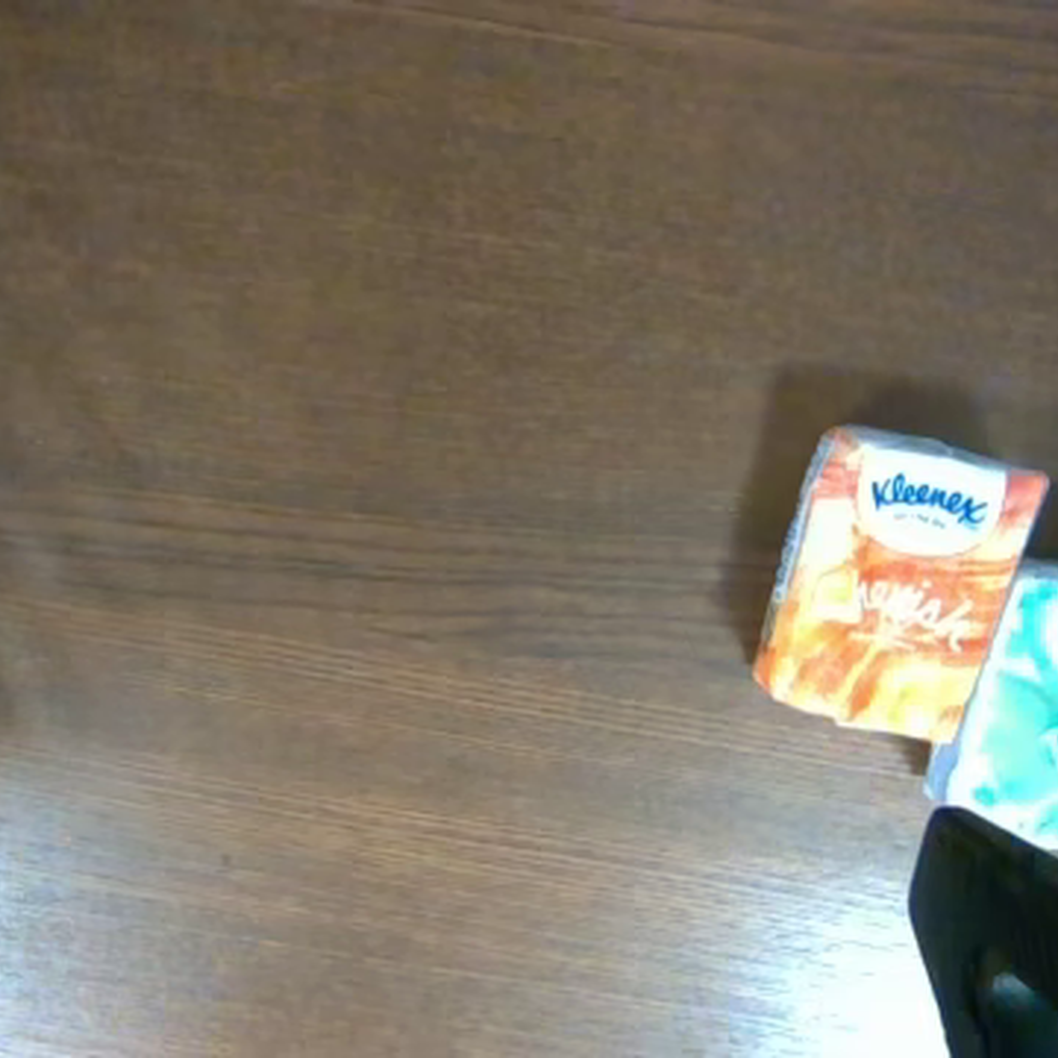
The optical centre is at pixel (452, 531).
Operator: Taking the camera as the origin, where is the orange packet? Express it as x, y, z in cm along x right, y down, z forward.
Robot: (11.8, -0.2, 24.3)
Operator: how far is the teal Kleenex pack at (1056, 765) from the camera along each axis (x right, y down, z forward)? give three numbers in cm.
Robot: (15.6, 6.0, 24.4)
